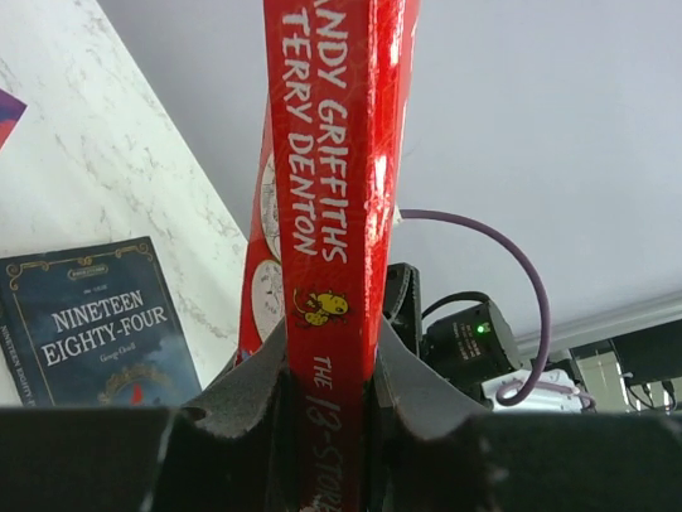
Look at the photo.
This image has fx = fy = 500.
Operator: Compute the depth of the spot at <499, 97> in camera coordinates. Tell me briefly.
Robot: Roughly 649 millimetres.
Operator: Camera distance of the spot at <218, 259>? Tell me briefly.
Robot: Estimated at 615 millimetres.
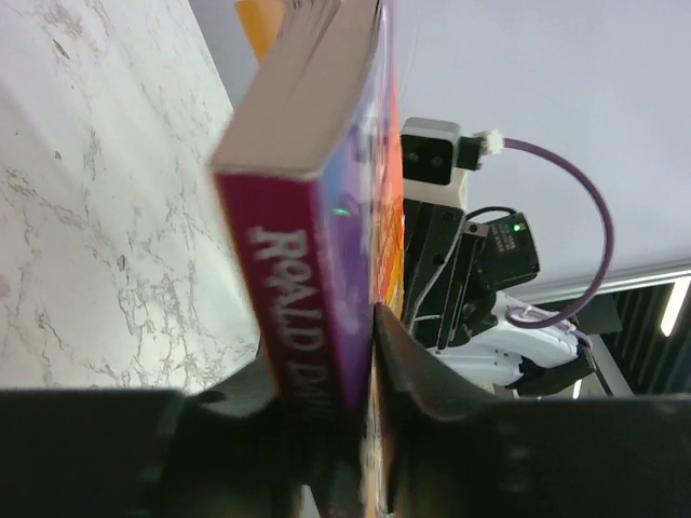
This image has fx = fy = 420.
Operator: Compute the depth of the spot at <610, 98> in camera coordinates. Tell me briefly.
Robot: Roughly 652 millimetres.
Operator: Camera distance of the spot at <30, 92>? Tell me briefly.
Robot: Estimated at 257 millimetres.
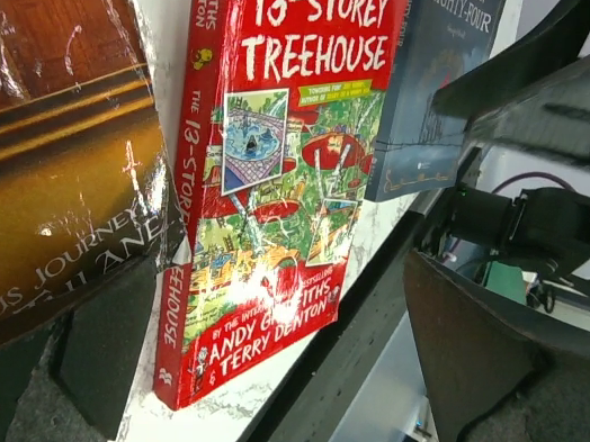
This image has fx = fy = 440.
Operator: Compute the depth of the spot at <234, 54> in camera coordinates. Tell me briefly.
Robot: Roughly 149 millimetres.
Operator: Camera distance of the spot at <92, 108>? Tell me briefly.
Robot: Estimated at 101 millimetres.
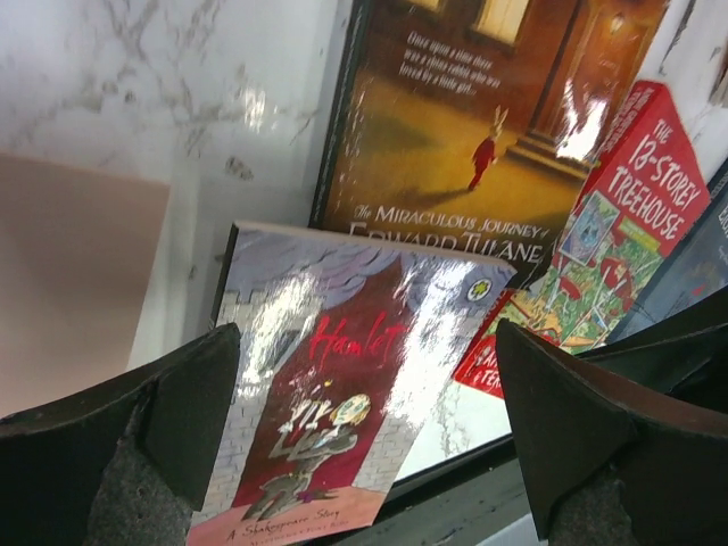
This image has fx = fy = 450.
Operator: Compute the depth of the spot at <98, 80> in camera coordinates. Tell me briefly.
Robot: Roughly 122 millimetres.
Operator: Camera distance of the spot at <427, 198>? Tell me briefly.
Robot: Estimated at 182 millimetres.
